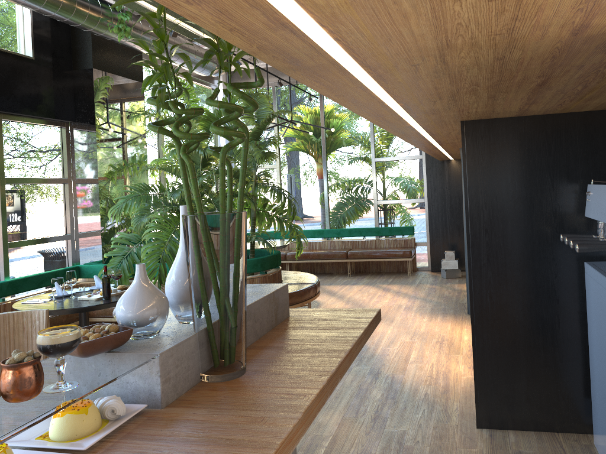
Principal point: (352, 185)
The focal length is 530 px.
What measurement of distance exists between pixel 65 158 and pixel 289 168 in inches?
178

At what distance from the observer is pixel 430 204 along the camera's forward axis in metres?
9.58

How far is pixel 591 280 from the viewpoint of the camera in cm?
299

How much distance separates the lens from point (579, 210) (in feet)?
10.8

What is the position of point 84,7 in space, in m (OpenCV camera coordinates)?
(-2.80, -1.85, 5.46)

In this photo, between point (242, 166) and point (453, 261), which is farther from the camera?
point (453, 261)

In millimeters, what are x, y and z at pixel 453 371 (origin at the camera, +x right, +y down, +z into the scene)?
(864, 1601, 4505)

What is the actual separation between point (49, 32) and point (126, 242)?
2.66 meters

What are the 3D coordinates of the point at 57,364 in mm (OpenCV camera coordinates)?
(-676, 411, 1201)

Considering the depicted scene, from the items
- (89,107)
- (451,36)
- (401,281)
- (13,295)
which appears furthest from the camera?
(401,281)

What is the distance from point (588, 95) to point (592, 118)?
0.71 meters

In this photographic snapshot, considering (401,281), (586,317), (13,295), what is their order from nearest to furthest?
(586,317)
(13,295)
(401,281)

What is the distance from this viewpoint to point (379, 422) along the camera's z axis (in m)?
3.61

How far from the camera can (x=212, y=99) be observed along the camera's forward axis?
1.53 metres

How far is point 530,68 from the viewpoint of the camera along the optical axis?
6.30ft

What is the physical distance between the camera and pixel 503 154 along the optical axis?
3396 millimetres

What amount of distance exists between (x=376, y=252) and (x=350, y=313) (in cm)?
700

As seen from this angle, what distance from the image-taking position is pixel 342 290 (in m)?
8.31

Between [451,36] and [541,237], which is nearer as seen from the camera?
[451,36]

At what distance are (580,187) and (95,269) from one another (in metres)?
5.61

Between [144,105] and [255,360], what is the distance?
6525 mm

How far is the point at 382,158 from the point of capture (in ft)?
32.7
